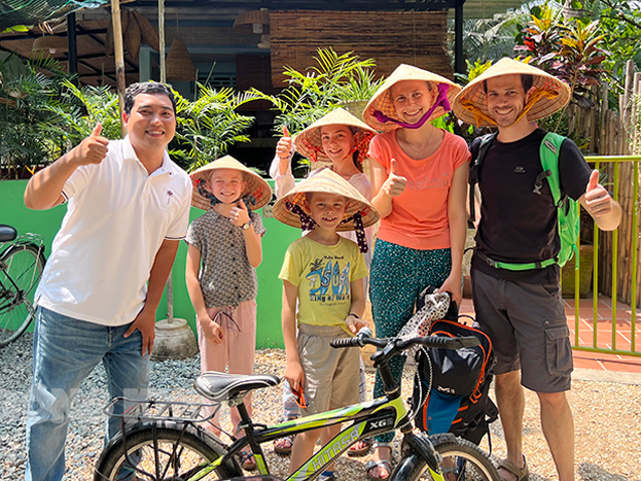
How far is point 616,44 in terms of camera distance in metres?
9.65

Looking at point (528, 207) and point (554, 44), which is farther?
point (554, 44)

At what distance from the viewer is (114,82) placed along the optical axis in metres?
9.79

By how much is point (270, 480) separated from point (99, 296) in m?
0.96

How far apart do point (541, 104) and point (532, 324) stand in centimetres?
104

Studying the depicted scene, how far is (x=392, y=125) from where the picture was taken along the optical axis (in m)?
2.81

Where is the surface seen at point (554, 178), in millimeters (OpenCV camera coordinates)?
(973, -257, 2489)

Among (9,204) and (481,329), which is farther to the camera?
(9,204)

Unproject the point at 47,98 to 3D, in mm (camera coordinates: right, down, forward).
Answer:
(-2541, -1323, 5498)

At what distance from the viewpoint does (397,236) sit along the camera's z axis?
9.02 ft

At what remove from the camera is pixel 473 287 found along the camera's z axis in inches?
109

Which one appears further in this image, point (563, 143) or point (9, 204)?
point (9, 204)

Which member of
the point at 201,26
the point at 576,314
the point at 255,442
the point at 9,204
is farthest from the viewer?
the point at 201,26

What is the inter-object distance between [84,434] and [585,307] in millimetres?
4838

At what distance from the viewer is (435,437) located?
2.23 metres

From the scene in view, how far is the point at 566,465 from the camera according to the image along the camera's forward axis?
261 centimetres

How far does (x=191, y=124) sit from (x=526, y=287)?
319cm

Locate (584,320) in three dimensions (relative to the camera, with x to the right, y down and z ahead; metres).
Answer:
(2.48, 0.75, 5.61)

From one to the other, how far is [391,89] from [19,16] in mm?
2850

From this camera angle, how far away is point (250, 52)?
10030 mm

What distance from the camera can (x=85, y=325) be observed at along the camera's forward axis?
7.68 feet

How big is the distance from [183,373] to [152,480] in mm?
2302

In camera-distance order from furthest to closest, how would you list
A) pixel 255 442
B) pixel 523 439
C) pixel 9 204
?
pixel 9 204, pixel 523 439, pixel 255 442
